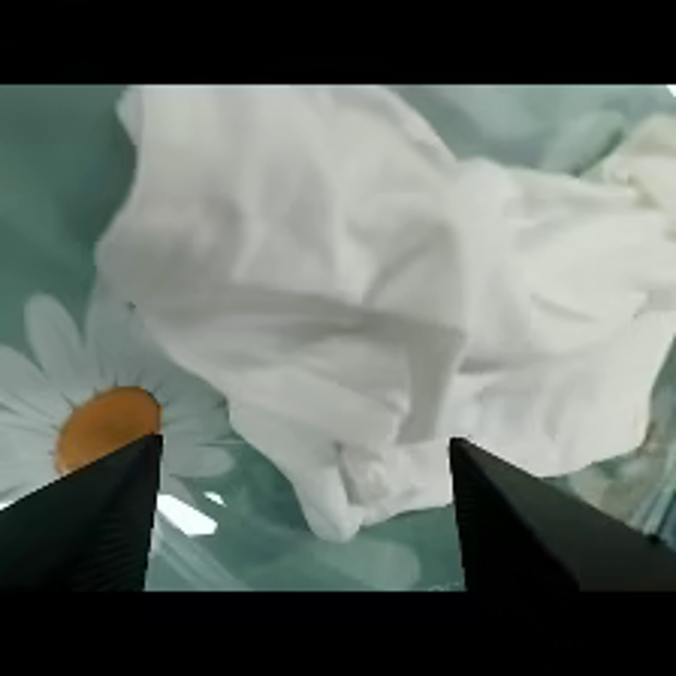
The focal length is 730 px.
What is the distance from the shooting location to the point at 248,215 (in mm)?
251

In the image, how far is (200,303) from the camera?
24.8cm

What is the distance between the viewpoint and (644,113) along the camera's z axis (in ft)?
1.418

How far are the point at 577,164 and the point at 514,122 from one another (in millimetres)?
77

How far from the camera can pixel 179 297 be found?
24.1 cm

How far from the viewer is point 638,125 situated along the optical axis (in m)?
0.432

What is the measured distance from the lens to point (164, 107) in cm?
21.5

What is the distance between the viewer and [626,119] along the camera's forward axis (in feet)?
1.377

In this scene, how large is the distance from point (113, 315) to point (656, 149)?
351 mm

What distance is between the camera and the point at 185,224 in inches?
9.19

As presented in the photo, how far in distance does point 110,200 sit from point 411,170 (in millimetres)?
139

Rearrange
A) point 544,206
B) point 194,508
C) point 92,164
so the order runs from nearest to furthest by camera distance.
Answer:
point 92,164 → point 194,508 → point 544,206

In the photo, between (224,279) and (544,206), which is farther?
(544,206)

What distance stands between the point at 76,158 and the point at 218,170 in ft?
0.161

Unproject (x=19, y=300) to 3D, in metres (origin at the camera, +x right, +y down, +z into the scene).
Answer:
(-0.082, -0.014, 0.202)

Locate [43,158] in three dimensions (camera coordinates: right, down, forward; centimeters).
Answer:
(-7.3, -5.2, 19.5)

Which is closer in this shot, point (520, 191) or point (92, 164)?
point (92, 164)

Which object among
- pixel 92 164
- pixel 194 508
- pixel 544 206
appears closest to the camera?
pixel 92 164

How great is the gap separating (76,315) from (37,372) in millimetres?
20

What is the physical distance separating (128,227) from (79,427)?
0.065 meters

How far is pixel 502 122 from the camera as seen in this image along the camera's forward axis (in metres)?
0.338

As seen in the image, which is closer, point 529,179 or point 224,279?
point 224,279

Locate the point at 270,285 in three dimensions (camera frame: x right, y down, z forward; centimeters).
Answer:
(-1.6, -2.4, 26.6)
